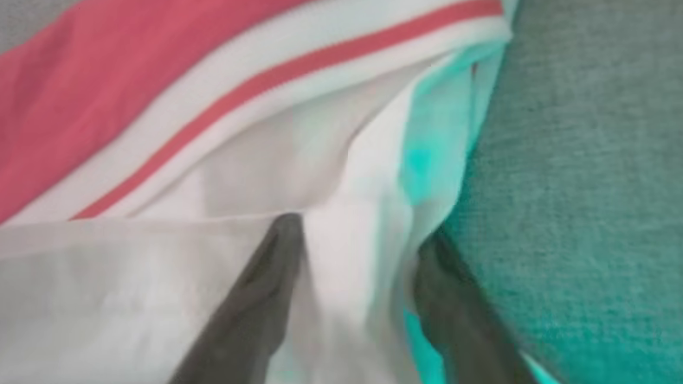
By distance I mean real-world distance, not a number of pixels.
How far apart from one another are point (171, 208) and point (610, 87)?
4.02 inches

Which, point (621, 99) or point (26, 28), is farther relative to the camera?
point (26, 28)

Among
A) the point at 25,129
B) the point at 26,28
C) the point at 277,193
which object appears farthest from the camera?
the point at 26,28

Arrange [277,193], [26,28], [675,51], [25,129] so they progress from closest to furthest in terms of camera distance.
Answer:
[675,51] → [277,193] → [25,129] → [26,28]

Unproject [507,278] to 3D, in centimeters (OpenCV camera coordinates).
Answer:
(3.5, 1.9, 9.0)

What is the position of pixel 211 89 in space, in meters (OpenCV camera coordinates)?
(-0.030, -0.023, 0.097)

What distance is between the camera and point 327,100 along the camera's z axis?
93 mm

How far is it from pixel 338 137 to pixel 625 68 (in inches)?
2.30

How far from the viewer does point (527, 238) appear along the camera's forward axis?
8.8 cm

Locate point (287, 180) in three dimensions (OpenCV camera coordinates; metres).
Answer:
(-0.013, -0.003, 0.100)

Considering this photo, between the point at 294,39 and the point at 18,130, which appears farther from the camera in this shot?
the point at 18,130

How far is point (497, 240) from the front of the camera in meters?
0.090

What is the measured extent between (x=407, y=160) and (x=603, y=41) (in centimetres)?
4.5

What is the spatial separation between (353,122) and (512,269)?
46 millimetres

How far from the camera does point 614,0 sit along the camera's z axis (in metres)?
0.081

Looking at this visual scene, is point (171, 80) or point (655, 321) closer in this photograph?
point (655, 321)

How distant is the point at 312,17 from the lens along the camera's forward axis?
0.290ft

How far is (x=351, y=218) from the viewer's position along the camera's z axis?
0.298 ft

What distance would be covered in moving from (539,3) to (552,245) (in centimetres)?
5.0

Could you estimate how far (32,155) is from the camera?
12.6cm

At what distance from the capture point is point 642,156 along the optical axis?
8.0 cm

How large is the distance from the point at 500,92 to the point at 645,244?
41 mm

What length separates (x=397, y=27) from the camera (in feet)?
0.283
